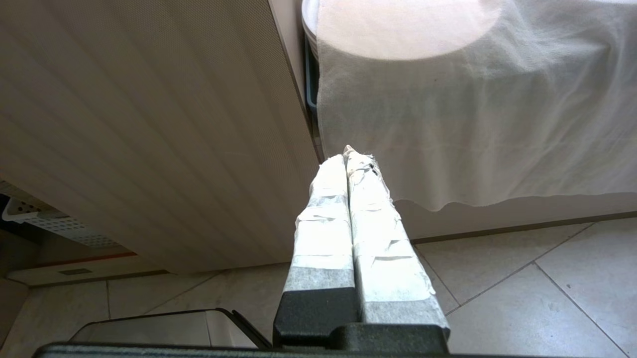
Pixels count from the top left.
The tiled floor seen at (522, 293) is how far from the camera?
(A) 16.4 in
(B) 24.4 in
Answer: (B) 24.4 in
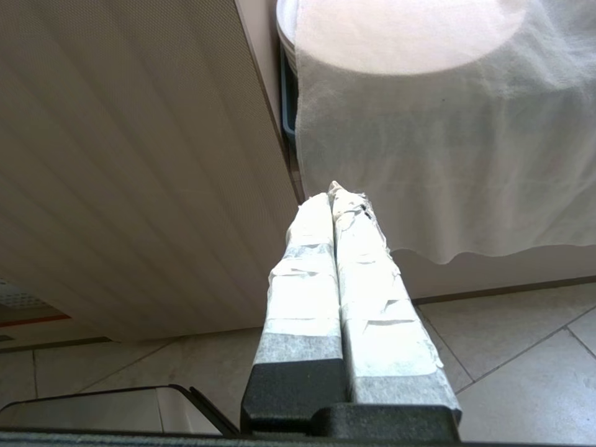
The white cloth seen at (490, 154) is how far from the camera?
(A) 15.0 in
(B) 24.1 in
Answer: (A) 15.0 in
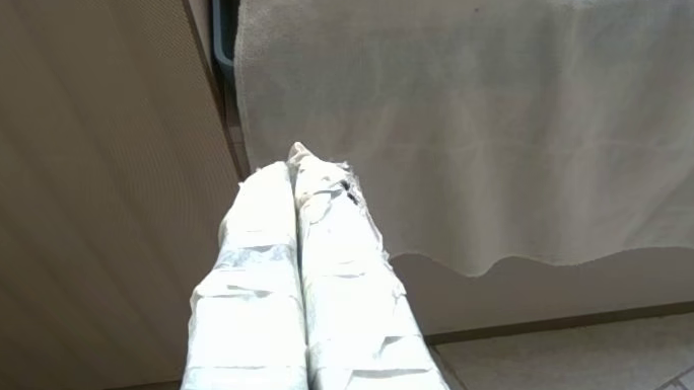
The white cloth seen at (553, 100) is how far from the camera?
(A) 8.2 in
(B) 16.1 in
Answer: (B) 16.1 in
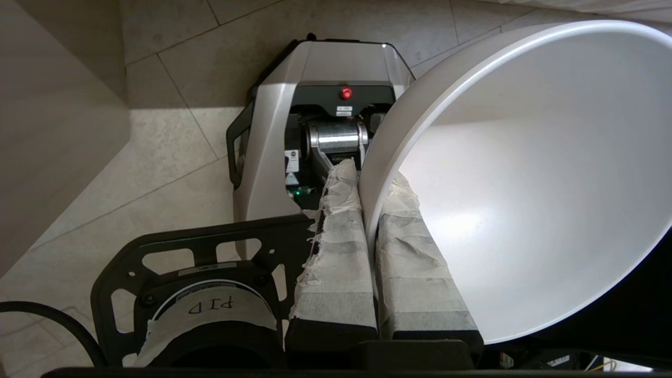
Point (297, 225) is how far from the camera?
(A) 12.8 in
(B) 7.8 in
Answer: (A) 12.8 in
